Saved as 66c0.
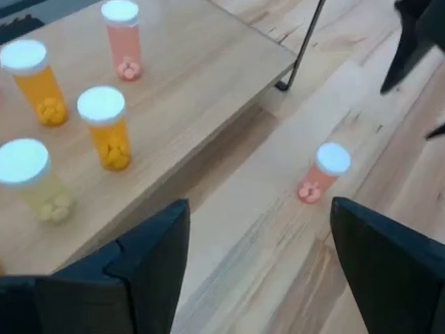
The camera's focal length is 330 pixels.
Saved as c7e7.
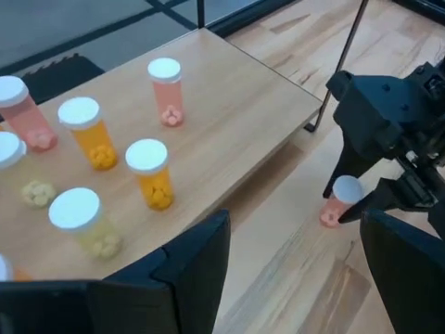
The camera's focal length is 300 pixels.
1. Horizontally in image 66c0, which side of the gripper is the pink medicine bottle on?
right
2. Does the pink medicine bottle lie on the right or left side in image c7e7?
left
